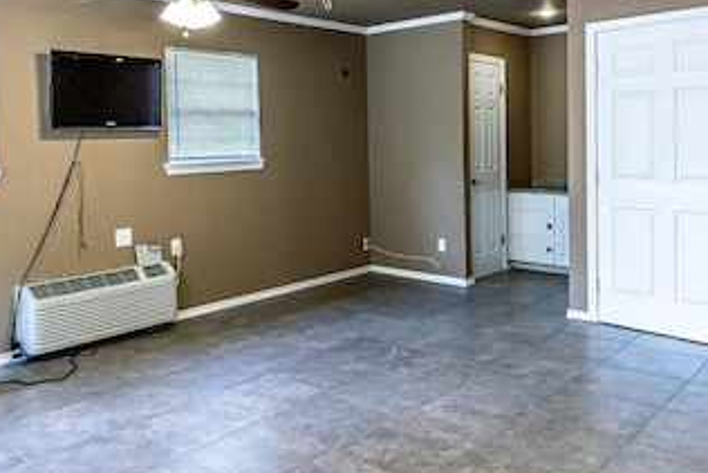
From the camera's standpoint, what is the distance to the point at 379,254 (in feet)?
22.0

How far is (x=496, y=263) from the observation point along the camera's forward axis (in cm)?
658

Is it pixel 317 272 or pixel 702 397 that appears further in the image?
pixel 317 272

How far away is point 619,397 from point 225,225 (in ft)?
10.3

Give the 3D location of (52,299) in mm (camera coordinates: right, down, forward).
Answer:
(-1893, 377, 4172)

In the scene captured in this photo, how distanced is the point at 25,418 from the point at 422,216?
386cm

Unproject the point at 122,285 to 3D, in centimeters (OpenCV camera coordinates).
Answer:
(-158, 32, 453)

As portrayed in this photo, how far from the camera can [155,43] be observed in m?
4.74

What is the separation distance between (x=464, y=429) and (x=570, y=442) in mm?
464

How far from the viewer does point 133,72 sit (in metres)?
4.56

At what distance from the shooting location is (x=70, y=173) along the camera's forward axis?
439cm

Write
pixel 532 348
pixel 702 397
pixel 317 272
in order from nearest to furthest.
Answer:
pixel 702 397
pixel 532 348
pixel 317 272

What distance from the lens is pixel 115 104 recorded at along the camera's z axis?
449cm

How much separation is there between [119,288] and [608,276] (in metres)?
3.42

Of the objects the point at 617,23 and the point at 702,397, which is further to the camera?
the point at 617,23

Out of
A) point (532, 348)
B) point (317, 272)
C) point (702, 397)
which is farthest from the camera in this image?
point (317, 272)

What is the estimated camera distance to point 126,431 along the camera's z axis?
3.25 meters

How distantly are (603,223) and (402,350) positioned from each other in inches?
69.0

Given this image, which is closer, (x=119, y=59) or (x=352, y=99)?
(x=119, y=59)

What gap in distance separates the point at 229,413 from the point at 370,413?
0.71m

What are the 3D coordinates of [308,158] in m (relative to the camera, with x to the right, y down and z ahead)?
(-0.43, -0.73, 6.01)

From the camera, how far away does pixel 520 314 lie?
516 centimetres

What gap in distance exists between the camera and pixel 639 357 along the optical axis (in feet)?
13.9
